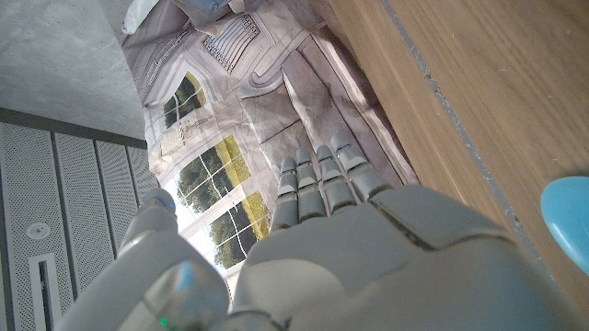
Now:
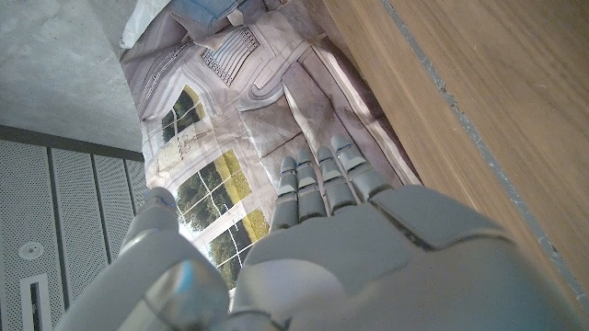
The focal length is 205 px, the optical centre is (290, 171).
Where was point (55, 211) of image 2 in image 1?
[60, 193]
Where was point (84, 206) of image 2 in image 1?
[87, 189]
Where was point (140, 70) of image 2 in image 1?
[142, 56]
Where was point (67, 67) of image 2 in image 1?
[70, 52]
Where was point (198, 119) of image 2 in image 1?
[199, 105]
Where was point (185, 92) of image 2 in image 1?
[187, 78]
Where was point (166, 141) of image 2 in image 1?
[168, 126]
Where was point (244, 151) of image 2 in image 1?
[244, 136]
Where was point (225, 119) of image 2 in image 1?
[225, 106]
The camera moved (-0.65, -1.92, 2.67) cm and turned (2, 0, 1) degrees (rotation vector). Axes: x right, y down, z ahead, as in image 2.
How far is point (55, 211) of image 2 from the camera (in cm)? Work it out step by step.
In image 1: (60, 193)
Lens distortion: small
With the camera's turn undone = (60, 193) rotated by (-2, 0, -1) degrees = (59, 204)
Parallax in y = 204 - 211 = -7 px, too small to triangulate
Depth ≈ 103.5 cm
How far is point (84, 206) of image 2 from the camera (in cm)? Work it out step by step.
In image 1: (87, 189)
Lens distortion: small
With the camera's turn undone = (87, 189) rotated by (-2, 0, -1) degrees = (87, 200)
Parallax in y = 200 - 206 = -6 px, too small to triangulate
Depth ≈ 114.1 cm
